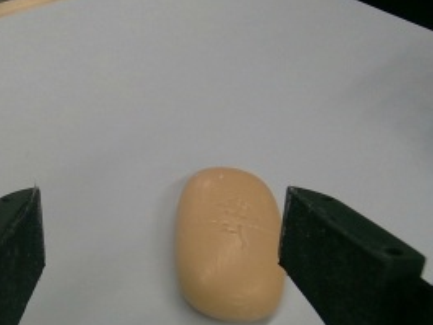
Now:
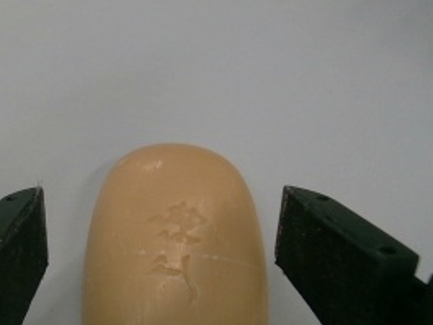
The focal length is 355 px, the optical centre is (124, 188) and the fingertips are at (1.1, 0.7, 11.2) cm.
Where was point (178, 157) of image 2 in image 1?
[231, 174]
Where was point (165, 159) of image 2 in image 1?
[224, 174]
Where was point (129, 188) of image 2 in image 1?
[200, 191]
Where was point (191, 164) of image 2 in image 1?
[238, 179]
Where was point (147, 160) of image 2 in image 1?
[210, 176]
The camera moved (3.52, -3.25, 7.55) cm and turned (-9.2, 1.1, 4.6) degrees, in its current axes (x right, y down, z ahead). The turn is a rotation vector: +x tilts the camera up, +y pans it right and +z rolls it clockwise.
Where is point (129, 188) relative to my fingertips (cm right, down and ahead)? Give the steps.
Same point in image 1: (200, 191)
Lens distortion: small
Without the rotation = (200, 191) rotated by (9.2, -1.1, -4.6) degrees = (192, 128)
Shift in x = 192 - 129 = 63 px
Pixels from centre = 192 - 124 = 68 px
Depth = (focal length × move right - pixels from centre × move ahead) / shift = (355 × 3.52 - 68 × 7.55) / 63 = (1249.6 - 513.4) / 63 = 736.2 / 63 = 11.7 cm
Right of the camera = (x - centre x) × depth / focal length = (129 - 124) × 11.7 / 355 = 0.2 cm
Down from the camera = (y - centre y) × depth / focal length = (188 - 188) × 11.7 / 355 = 0.0 cm
Offset = (right, down, depth) - fingertips = (0.2, 0.0, 11.7) - (1.1, 0.7, 11.2) = (-0.9, -0.7, 0.5) cm
Between the fingers? maybe
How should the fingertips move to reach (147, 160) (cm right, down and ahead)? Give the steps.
Same point in image 1: (210, 176)
Lens distortion: small
Without the rotation = (210, 176) rotated by (9.2, -1.1, -4.6) degrees = (201, 112)
Shift in x = 201 - 147 = 54 px
Pixels from centre = 201 - 124 = 77 px
Depth = (focal length × move right - pixels from centre × move ahead) / shift = (355 × 3.52 - 77 × 7.55) / 54 = (1249.6 - 581.35) / 54 = 668.25 / 54 = 12.4 cm
Right of the camera = (x - centre x) × depth / focal length = (147 - 124) × 12.4 / 355 = 0.8 cm
Down from the camera = (y - centre y) × depth / focal length = (160 - 188) × 12.4 / 355 = -1.0 cm
Offset = (right, down, depth) - fingertips = (0.8, -1.0, 12.4) - (1.1, 0.7, 11.2) = (-0.3, -1.7, 1.2) cm
Between the fingers? no
